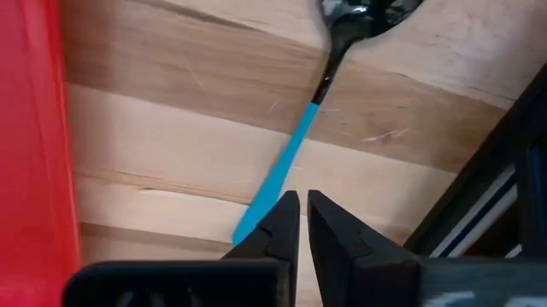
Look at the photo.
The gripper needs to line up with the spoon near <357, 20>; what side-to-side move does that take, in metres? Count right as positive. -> 0.023
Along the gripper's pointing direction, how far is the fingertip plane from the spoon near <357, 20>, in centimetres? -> 3.2
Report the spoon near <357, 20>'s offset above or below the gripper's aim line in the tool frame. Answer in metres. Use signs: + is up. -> 0.068
